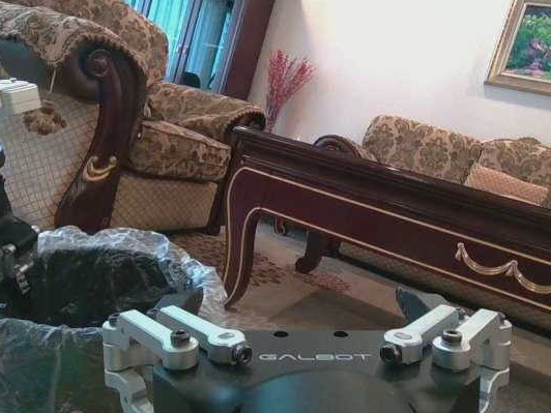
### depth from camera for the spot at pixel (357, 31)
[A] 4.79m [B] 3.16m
[B]

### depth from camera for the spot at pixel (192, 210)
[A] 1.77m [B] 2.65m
[A]

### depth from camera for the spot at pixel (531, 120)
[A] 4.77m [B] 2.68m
[B]

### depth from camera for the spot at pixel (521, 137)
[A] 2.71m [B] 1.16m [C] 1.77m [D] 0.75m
[A]

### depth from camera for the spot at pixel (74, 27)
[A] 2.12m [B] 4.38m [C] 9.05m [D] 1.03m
[D]

